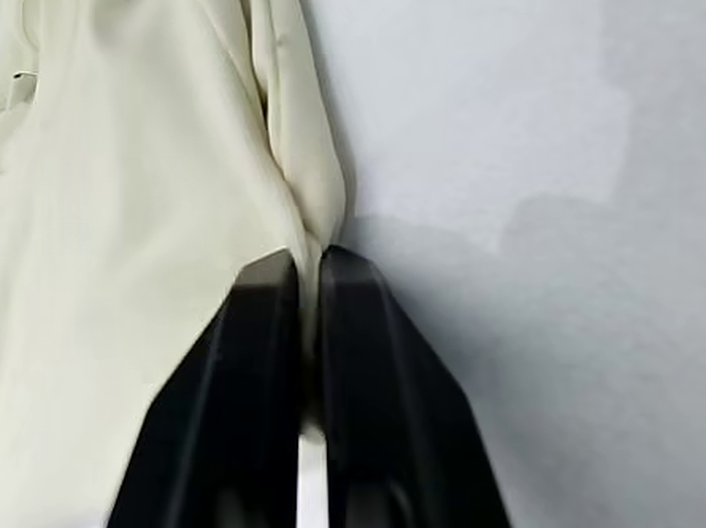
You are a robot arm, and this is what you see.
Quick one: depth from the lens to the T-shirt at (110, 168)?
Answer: The depth is 141 mm.
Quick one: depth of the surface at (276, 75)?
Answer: The depth is 101 mm.
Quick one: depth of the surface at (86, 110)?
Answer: The depth is 158 mm.
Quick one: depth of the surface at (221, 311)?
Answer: The depth is 72 mm.
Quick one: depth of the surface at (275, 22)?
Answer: The depth is 104 mm.
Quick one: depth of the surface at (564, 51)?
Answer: The depth is 74 mm.
